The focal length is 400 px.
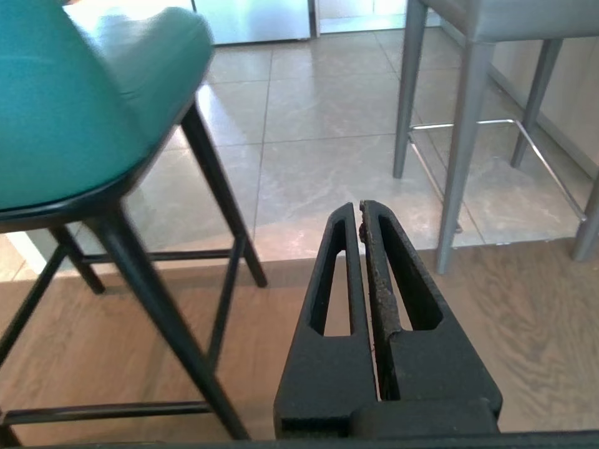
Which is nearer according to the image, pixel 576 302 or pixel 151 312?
pixel 151 312

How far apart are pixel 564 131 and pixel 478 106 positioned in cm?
70.9

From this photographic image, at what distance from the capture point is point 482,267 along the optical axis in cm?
95.0

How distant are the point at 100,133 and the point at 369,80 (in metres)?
1.686

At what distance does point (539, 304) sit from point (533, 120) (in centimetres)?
57.5

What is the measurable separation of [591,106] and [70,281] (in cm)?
145.9

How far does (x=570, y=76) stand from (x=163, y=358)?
4.373 ft

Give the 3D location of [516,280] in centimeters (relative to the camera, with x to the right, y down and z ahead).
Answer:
(51.2, 13.3, 91.0)

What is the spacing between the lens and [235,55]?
2197 millimetres

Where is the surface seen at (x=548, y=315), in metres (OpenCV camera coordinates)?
(0.544, 0.200, 0.834)

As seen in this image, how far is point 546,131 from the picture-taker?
4.432 ft

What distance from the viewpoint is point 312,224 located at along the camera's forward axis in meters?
1.123

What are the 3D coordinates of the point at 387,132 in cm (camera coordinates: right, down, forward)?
(32.8, -34.3, 147.7)

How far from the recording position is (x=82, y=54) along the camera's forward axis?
29.8cm

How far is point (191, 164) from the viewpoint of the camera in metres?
1.396

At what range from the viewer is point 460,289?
909 millimetres

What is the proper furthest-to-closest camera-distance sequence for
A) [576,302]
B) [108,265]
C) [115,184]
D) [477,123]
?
[108,265] → [576,302] → [477,123] → [115,184]

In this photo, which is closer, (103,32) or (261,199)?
(103,32)

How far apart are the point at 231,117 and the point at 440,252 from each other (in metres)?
1.074

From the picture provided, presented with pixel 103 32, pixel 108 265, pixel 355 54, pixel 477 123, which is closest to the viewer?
pixel 103 32

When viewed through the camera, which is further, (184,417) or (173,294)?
(173,294)

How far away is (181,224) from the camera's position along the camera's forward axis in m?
1.167

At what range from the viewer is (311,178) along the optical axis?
4.233 feet
